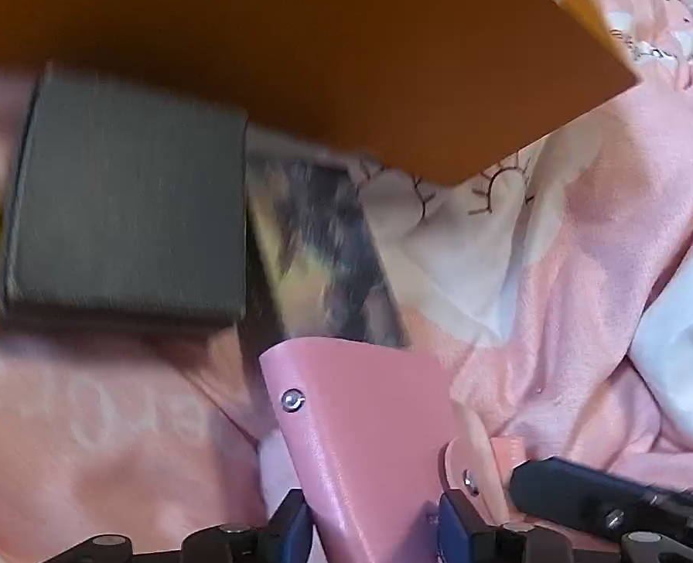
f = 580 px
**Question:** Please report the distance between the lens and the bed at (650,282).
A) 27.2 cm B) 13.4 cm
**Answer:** A)

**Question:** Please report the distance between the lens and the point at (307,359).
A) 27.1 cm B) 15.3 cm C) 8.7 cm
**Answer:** B)

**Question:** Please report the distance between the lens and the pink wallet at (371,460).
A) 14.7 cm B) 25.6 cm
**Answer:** A)

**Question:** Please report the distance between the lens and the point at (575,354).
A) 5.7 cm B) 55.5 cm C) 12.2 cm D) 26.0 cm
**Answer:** D)

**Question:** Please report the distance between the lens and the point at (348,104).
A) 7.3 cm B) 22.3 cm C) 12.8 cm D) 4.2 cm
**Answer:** B)

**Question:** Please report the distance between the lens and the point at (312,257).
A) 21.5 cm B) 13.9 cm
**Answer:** A)

